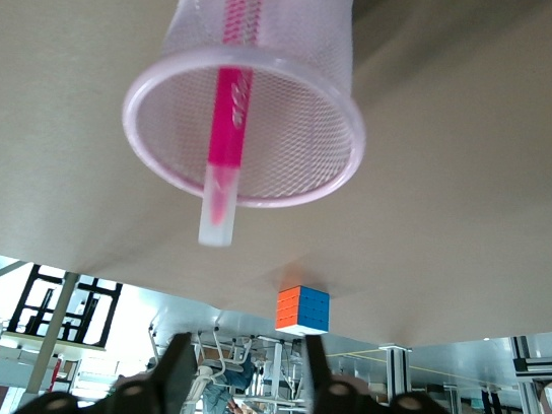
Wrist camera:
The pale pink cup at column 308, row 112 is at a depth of 189 mm.
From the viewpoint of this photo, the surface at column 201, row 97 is 192 mm away.
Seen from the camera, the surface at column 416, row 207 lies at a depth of 354 mm.
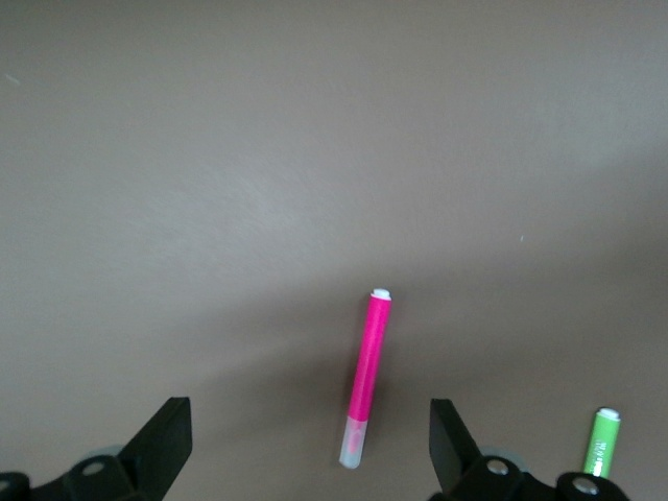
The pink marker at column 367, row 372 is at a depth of 296 mm.
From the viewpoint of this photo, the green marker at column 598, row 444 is 321 mm away.
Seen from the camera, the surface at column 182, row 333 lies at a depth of 291 mm.
